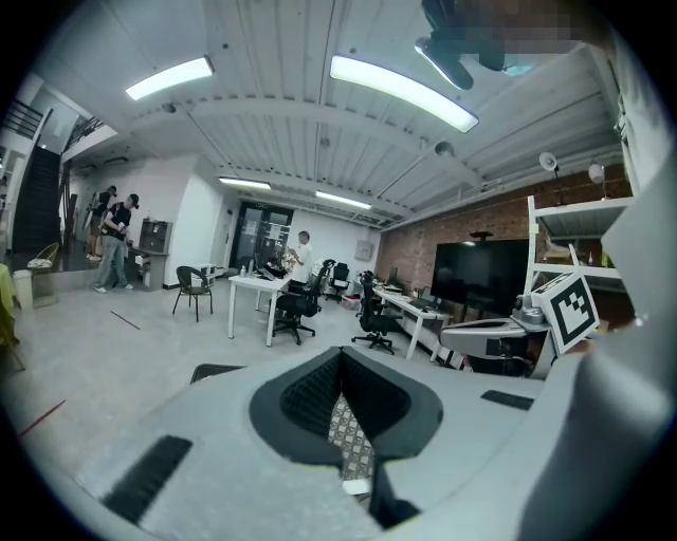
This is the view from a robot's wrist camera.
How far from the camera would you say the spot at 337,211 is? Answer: Around 483.3 cm.
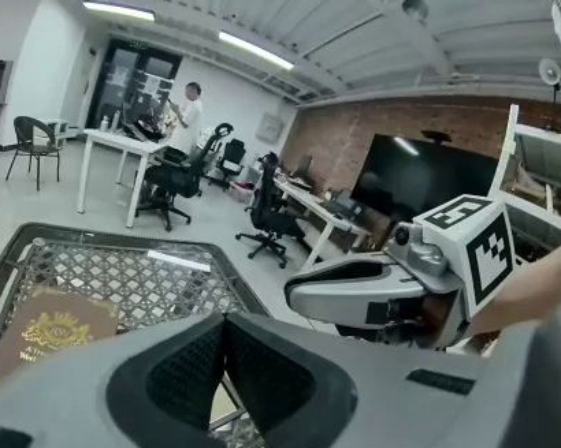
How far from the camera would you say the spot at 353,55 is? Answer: Around 250.4 cm.
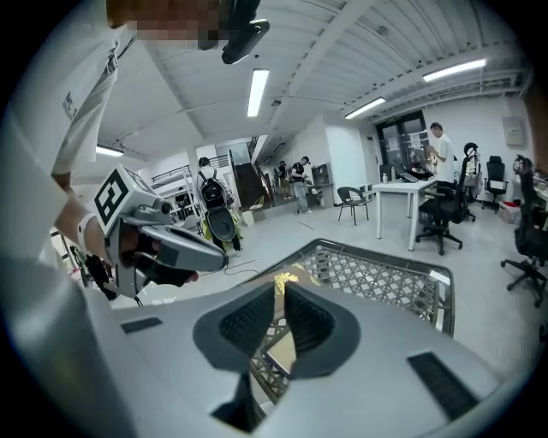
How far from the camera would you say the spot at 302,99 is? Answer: Around 232.3 cm.
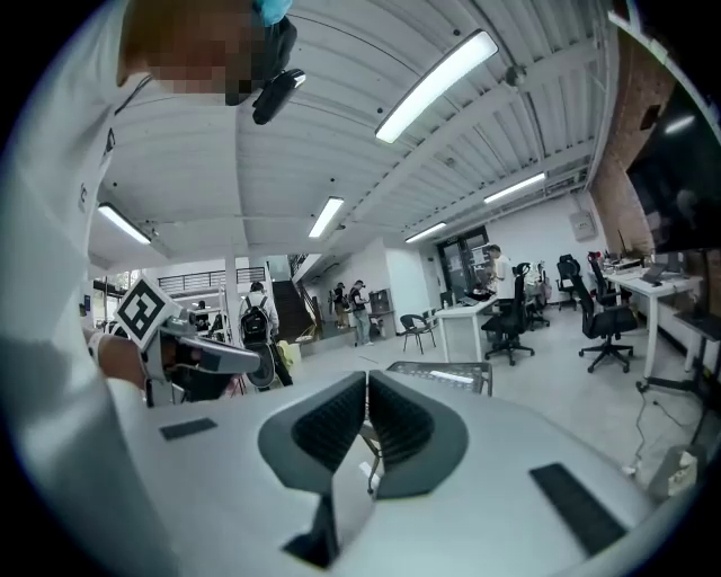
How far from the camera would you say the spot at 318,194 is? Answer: Around 247.6 cm.
